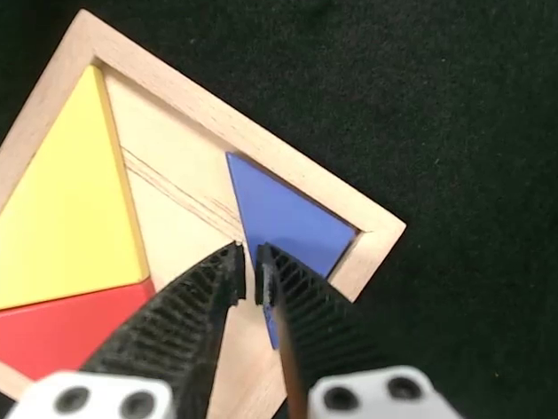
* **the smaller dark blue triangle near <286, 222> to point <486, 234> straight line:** 2.8 inches
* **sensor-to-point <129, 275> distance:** 5.2 inches
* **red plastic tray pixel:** not found
